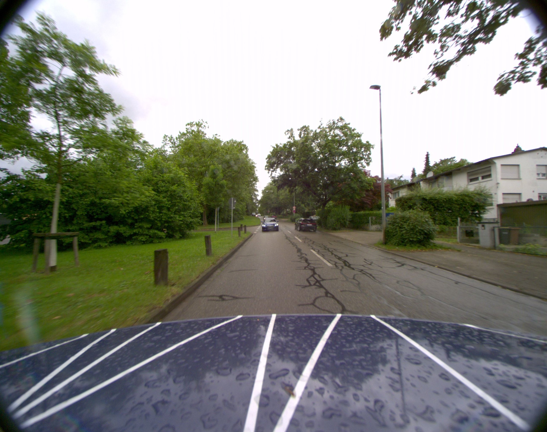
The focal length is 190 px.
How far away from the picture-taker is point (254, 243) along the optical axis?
40.1 ft

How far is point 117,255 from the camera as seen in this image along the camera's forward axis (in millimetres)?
8503

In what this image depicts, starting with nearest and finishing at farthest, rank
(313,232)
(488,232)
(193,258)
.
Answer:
(193,258) → (488,232) → (313,232)

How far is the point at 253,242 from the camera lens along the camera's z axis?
502 inches

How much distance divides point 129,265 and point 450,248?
517 inches

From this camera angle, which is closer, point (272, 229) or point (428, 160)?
point (272, 229)

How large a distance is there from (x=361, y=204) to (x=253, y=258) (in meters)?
19.7

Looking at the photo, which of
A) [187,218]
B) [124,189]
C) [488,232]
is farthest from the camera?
[187,218]

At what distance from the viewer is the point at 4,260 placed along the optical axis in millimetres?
8414

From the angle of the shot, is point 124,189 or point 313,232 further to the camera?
point 313,232

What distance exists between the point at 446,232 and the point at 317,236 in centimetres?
869

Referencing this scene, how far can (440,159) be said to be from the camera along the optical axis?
53210 millimetres

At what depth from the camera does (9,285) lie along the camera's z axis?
4.44m

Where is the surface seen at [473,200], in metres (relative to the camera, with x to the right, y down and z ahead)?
(13.84, -1.19, 13.38)

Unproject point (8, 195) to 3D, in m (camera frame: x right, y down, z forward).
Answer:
(-13.00, -1.11, 9.40)

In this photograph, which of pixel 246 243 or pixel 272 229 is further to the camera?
pixel 272 229

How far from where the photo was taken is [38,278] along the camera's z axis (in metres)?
4.97

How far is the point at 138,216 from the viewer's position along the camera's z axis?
11.4 m

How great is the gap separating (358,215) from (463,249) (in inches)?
488

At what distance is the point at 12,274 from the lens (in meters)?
5.30

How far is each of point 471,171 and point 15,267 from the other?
103 ft

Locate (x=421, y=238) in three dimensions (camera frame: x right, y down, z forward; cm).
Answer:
(682, 93, 891)

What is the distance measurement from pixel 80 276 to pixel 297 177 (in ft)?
56.8
